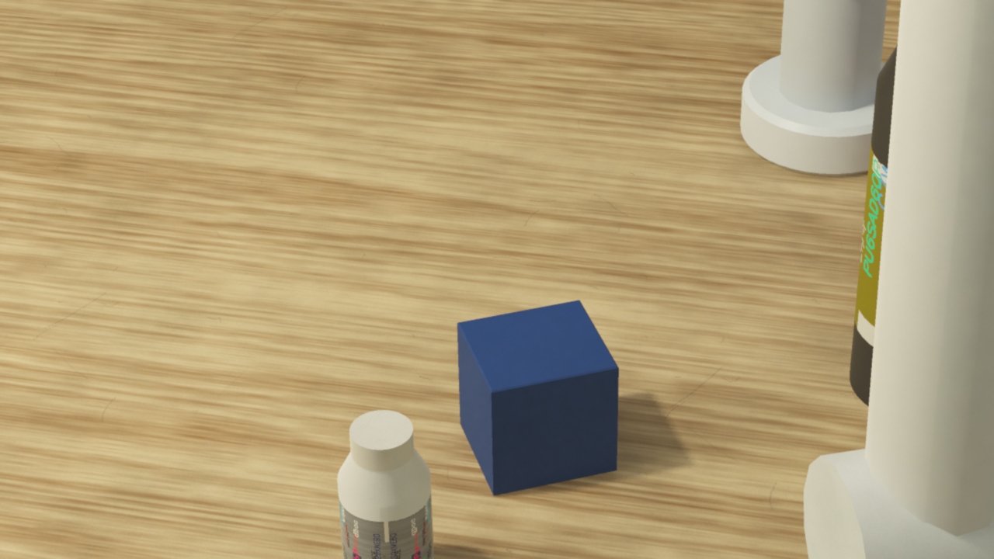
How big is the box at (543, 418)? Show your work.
Actual size ≈ 9.1 cm
Edge pixels: (523, 311), (555, 482)
Size in pixels = √((555 - 523)² + (482 - 311)²) = 174 px
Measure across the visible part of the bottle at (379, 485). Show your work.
Actual size ≈ 4.4 cm
Edge pixels: (338, 487), (430, 483)
Size in pixels = √((430 - 338)² + (487 - 483)²) = 92 px
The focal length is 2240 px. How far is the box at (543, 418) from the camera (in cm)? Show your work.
Distance from the camera = focal length × actual size / size in pixels = 2240 × 9.1 / 174 = 117.1 cm
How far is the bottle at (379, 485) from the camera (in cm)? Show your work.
Distance from the camera = focal length × actual size / size in pixels = 2240 × 4.4 / 92 = 107.1 cm
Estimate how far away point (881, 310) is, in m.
0.867
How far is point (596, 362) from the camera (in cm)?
113.6
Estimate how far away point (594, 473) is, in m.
1.169
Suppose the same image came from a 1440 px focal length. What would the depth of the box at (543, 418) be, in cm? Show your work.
Distance from the camera = focal length × actual size / size in pixels = 1440 × 9.1 / 174 = 75.3 cm
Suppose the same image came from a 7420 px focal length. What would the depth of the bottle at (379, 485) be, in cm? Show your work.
Distance from the camera = focal length × actual size / size in pixels = 7420 × 4.4 / 92 = 354.9 cm
